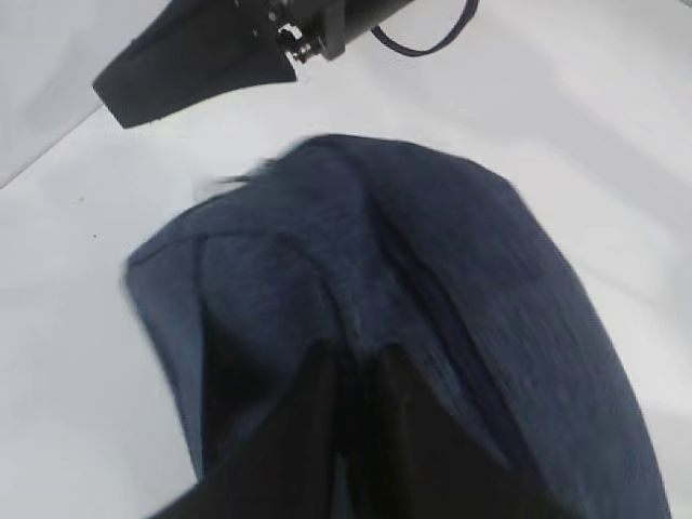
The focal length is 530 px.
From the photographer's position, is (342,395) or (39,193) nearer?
(342,395)

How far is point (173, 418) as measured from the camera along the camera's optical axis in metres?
0.375

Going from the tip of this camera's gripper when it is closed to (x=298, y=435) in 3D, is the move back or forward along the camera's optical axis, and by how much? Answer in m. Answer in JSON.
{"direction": "back", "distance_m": 0.040}

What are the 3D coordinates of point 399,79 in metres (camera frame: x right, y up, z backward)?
(0.049, 0.150, -0.491)

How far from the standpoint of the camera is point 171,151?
0.456 metres

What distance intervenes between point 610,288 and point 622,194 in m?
0.087

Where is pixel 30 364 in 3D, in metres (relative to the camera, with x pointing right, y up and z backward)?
(-0.227, -0.089, -0.387)

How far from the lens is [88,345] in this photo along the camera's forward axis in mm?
392

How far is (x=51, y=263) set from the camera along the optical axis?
41.5cm

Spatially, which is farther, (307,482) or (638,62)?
(638,62)

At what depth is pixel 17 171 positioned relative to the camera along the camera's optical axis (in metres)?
0.420

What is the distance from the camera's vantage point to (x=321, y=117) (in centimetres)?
47.3

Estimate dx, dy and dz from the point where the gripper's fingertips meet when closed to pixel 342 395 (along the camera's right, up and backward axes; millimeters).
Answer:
(-3, 1, 13)

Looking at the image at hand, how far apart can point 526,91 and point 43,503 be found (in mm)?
497

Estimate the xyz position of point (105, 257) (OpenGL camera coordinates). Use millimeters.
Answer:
(-188, -13, -418)

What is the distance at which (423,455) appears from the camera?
75 millimetres

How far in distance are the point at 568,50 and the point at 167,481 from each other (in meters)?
0.499

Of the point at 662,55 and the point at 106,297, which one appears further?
the point at 662,55

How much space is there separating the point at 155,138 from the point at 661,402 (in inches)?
17.66

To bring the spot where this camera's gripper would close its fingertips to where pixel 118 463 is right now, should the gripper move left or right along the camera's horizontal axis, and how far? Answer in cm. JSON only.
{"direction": "left", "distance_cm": 15.7}

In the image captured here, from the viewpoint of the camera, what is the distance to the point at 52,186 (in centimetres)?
43.9

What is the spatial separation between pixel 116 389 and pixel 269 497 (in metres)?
0.360

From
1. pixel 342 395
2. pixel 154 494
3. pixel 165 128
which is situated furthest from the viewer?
pixel 165 128

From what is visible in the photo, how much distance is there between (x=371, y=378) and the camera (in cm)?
11.1

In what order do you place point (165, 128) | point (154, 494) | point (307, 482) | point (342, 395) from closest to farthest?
point (307, 482) < point (342, 395) < point (154, 494) < point (165, 128)

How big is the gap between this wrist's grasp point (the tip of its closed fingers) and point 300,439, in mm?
42

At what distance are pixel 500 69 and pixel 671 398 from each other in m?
0.309
